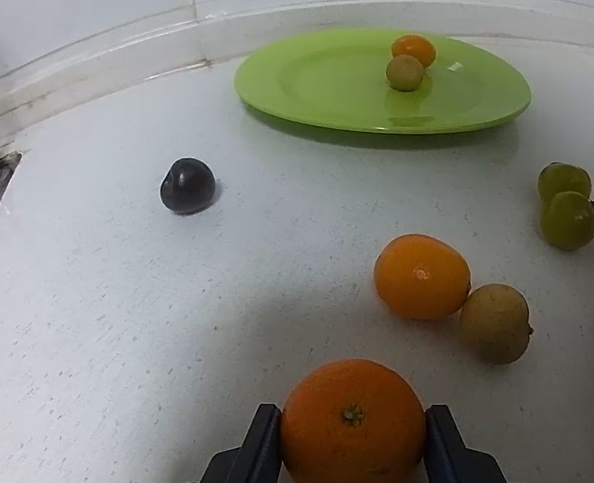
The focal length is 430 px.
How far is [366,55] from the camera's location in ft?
1.165

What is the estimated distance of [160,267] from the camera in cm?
19.1

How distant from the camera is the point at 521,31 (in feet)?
1.430

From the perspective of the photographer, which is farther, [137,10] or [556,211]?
[137,10]

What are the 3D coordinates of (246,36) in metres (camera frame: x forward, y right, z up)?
(0.387, -0.054, 0.205)

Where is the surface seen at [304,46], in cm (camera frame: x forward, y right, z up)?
(35.3, 0.2, 17.5)

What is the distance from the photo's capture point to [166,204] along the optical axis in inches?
8.17

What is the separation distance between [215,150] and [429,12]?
1.017 feet

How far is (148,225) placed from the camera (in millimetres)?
215

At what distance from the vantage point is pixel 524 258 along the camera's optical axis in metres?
0.173

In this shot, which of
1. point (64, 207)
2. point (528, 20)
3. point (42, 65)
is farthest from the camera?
point (528, 20)

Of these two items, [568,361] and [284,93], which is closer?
[568,361]

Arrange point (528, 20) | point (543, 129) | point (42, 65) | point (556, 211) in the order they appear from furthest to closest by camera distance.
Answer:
point (528, 20), point (42, 65), point (543, 129), point (556, 211)

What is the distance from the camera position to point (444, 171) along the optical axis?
0.738 feet

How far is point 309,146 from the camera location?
0.831 feet

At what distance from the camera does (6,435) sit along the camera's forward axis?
0.133 m

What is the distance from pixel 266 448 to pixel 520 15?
546 mm

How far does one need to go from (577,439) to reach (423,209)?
0.417ft

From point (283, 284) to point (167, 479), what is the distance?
89 mm

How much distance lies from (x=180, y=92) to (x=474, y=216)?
0.877ft

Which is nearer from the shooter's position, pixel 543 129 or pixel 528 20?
pixel 543 129

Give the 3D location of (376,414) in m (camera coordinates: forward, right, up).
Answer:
(0.092, 0.018, -0.040)

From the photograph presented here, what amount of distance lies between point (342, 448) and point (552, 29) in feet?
1.904
